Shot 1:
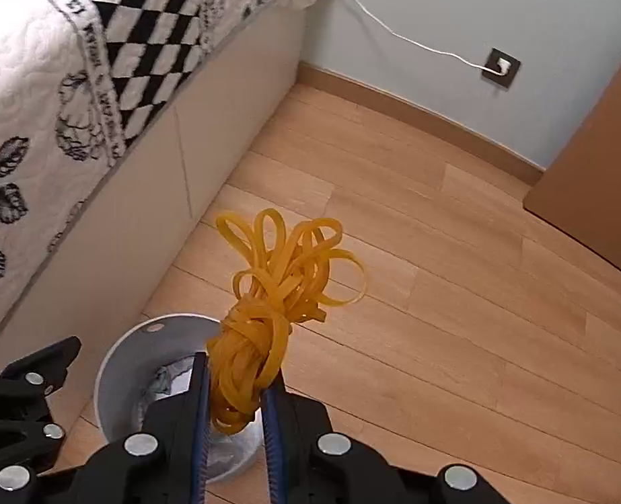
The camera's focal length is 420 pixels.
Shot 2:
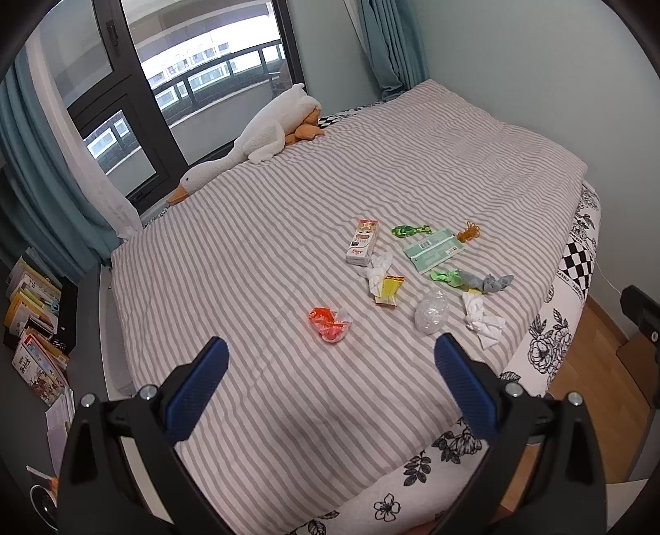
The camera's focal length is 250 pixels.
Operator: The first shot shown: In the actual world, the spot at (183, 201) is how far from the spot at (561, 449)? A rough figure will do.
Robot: 1.03 meters
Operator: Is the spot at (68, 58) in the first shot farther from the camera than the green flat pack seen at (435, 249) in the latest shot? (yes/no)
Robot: no
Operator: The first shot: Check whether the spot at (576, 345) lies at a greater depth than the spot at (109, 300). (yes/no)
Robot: yes
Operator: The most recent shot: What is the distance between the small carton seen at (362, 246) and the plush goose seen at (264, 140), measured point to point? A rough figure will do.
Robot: 0.67 meters
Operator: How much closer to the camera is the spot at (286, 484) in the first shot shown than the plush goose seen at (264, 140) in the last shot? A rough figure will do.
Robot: 0.85 meters
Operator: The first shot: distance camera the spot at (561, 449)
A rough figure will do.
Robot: 0.78 meters
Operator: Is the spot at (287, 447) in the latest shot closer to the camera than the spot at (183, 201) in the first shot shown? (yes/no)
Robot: yes
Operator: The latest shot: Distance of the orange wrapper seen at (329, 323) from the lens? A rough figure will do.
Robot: 0.47 meters
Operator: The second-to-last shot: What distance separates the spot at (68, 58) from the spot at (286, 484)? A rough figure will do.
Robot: 0.38 meters
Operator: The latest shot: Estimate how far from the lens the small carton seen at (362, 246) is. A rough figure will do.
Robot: 0.60 meters
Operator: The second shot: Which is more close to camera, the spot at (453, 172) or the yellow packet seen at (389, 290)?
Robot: the yellow packet seen at (389, 290)
